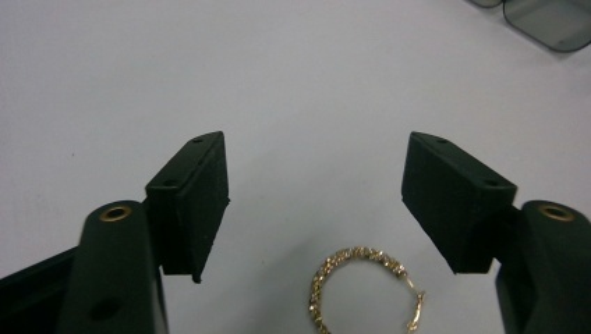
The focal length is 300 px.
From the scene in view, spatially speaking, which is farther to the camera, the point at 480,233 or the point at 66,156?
the point at 66,156

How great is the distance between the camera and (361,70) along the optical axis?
0.20 meters

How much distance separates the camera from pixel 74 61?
215 millimetres

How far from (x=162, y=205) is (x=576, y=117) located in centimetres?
22.2

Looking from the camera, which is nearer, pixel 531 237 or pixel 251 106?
pixel 531 237

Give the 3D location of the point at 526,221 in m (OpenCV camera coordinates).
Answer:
(0.051, 0.012, 0.066)

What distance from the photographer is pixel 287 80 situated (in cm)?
19.7

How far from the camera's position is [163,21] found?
0.773 feet

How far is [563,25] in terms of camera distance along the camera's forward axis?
8.43 inches

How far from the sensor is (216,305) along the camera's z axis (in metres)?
0.13

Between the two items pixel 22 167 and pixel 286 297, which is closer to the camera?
pixel 286 297

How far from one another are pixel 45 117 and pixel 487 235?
0.24 meters

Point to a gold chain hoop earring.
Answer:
(356, 255)

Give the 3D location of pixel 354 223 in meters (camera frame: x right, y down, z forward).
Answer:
(0.028, 0.027, 0.144)

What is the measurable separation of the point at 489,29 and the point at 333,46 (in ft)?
0.38

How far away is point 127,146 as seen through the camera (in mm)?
173

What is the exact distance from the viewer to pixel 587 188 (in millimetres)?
150

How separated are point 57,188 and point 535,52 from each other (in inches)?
12.06
